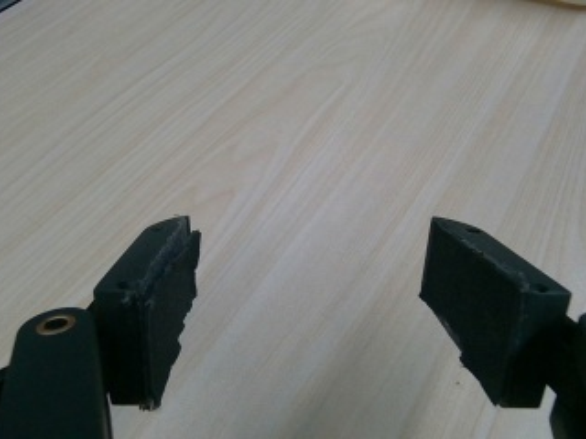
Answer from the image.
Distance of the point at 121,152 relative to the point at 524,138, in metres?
Estimated: 0.244 metres.
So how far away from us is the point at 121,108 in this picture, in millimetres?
I'd estimate 280 millimetres.
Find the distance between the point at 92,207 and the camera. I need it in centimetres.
Somewhere near 22.9 centimetres.
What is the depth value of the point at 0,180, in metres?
Estimated at 0.249 metres.
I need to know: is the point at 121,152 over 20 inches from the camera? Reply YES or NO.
NO.
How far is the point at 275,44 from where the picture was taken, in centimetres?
The camera is 30.7 centimetres from the point at 275,44.
